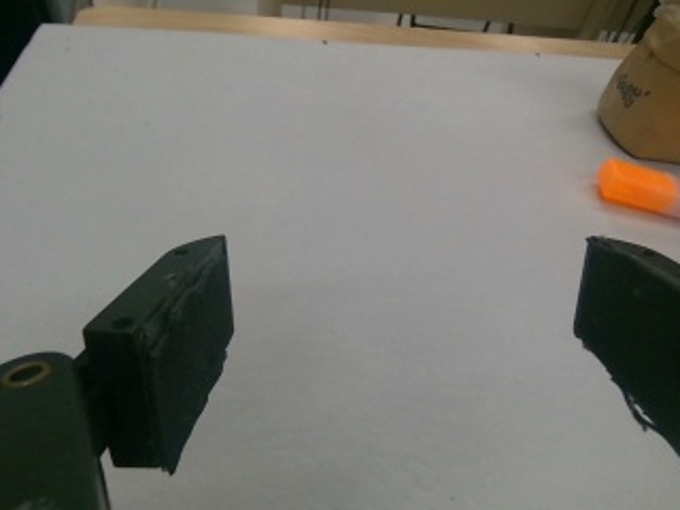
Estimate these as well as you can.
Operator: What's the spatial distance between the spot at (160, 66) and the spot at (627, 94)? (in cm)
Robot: 31.5 cm
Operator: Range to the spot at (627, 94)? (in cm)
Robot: 30.0 cm
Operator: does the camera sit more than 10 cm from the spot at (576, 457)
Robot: yes
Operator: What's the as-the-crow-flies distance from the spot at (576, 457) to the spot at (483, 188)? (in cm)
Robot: 15.2 cm
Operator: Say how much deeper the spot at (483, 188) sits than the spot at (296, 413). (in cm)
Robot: 10.6 cm
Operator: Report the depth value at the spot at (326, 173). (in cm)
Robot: 25.1 cm
